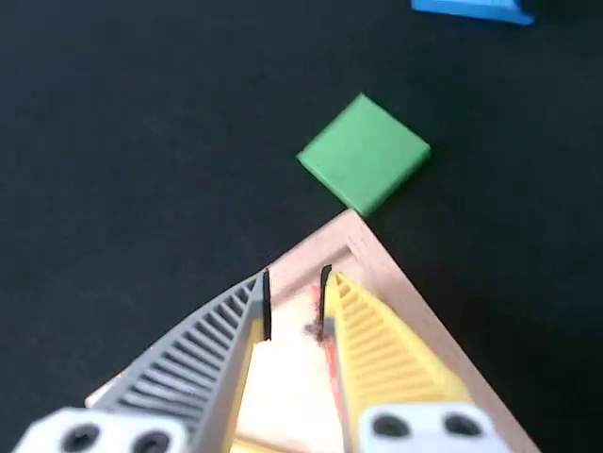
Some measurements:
For the green square at pixel <365, 154> and the surface at <163, 118>, whose distance to the camera is larger?

The surface at <163, 118>

For the surface at <195, 337> and the wooden tray at pixel <382, 265>, whose distance to the camera is larger?

The wooden tray at pixel <382, 265>

For the surface at <28, 251> and the surface at <463, 364>, whose distance to the camera is larger?

The surface at <28, 251>

